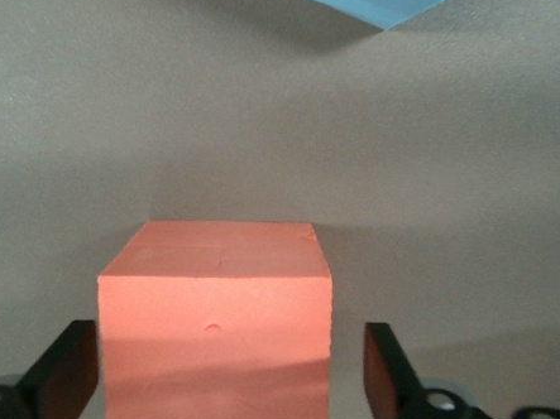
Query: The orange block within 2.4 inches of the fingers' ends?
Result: yes
